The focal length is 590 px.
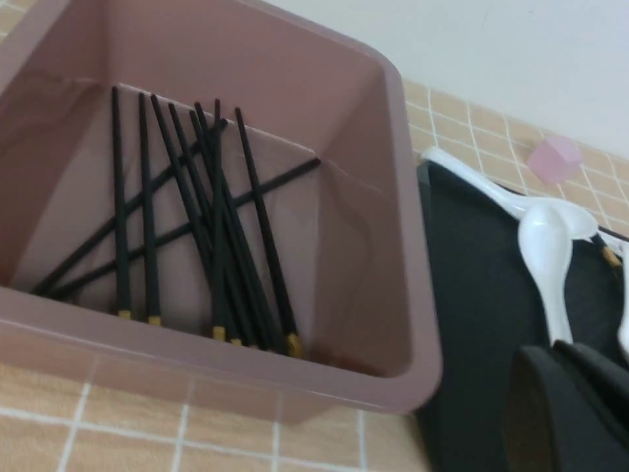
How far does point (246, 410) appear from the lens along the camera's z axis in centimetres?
30.9

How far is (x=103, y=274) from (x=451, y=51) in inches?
18.23

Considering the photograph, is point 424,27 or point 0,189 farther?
point 424,27

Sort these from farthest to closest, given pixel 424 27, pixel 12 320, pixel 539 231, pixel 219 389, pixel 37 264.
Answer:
pixel 424 27 > pixel 539 231 > pixel 37 264 > pixel 219 389 > pixel 12 320

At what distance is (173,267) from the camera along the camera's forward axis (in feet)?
1.208

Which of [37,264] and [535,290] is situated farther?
[535,290]

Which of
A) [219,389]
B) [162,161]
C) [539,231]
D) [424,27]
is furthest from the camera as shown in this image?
[424,27]

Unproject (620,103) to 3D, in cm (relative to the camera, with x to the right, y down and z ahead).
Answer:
(35.3, -15.3, 68.3)

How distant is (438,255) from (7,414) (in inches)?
12.47

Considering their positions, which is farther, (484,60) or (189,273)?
(484,60)

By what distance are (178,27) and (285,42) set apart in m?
0.078

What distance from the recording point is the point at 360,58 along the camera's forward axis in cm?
44.8

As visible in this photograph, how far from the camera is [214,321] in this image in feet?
1.123

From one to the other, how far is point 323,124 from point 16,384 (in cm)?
30.1

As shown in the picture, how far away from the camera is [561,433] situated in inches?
3.45

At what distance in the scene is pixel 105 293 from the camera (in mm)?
336

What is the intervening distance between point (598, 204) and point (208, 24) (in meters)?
0.459

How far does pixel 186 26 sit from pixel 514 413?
0.393 m

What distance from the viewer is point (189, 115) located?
474 millimetres

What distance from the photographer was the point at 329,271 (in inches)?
15.83

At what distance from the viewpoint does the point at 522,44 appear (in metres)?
0.636

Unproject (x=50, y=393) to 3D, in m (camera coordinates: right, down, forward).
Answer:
(-0.128, 0.076, 0.289)

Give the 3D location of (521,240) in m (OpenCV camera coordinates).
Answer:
(0.176, 0.004, 0.502)
